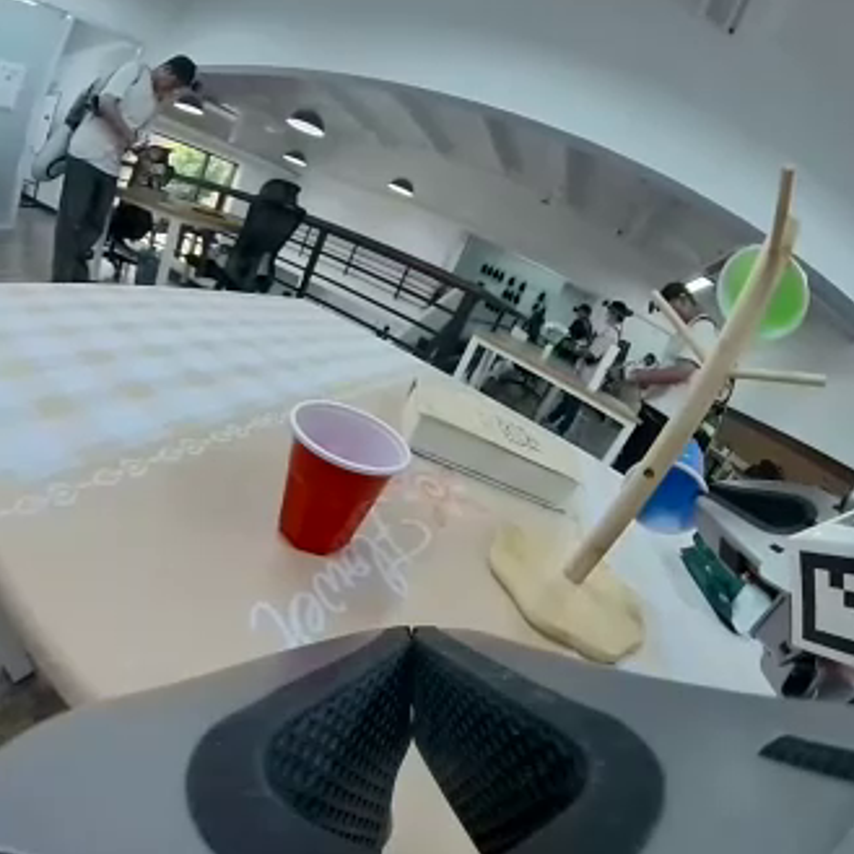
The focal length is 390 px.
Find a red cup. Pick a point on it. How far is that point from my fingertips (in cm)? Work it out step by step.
Where the fingertips would meet: at (432, 621), depth ≈ 11.0 cm
Red cup: at (336, 473), depth ≈ 20.0 cm
Ahead = object depth − fingertip depth = 20.0 − 11.0 = 9.0 cm
Right of the fingertips ≈ -4.4 cm
Down from the fingertips ≈ -3.7 cm
Distance = √(ahead² + right² + down²) = √(9.0² + (-4.4)² + (-3.7)²) = 10.7 cm
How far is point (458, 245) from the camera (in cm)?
443.4
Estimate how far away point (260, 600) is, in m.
0.189
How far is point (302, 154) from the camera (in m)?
4.461
